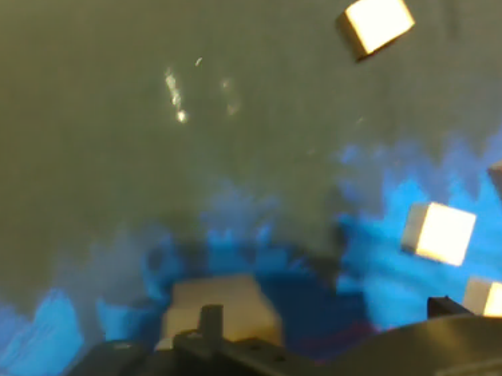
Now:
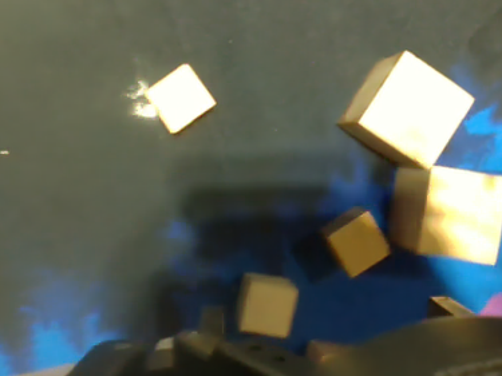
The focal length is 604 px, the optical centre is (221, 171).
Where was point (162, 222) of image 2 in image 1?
[338, 146]
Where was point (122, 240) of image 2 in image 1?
[298, 159]
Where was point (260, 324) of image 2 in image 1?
[434, 250]
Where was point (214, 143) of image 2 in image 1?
[394, 74]
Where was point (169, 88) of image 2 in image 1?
[370, 7]
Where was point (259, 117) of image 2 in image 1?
[438, 53]
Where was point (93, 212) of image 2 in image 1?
[273, 129]
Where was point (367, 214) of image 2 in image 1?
out of view
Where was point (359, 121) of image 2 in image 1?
out of view
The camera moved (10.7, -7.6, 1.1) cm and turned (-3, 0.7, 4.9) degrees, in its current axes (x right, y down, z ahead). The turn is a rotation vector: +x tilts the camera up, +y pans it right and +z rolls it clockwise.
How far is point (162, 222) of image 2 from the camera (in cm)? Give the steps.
Same point in image 1: (338, 146)
Lens distortion: small
With the camera's turn undone = (338, 146) rotated by (3, -0.7, -4.9) degrees = (327, 105)
Disparity in x = 327 − 162 = 165 px
Pixels from centre = 327 − 221 = 106 px
Depth = (focal length × move right − pixels from centre × move ahead) ÷ disparity = (604 × 10.7 − 106 × 1.1) ÷ 165 = (6462.8 − 116.6) ÷ 165 = 6346.2 ÷ 165 = 38.5 cm
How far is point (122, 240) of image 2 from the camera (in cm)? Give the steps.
Same point in image 1: (298, 159)
Lens distortion: small
With the camera's turn undone = (298, 159) rotated by (3, -0.7, -4.9) degrees = (288, 121)
Disparity in x = 288 − 122 = 166 px
Pixels from centre = 288 − 221 = 67 px
Depth = (focal length × move right − pixels from centre × move ahead) ÷ disparity = (604 × 10.7 − 67 × 1.1) ÷ 166 = (6462.8 − 73.7) ÷ 166 = 6389.1 ÷ 166 = 38.5 cm
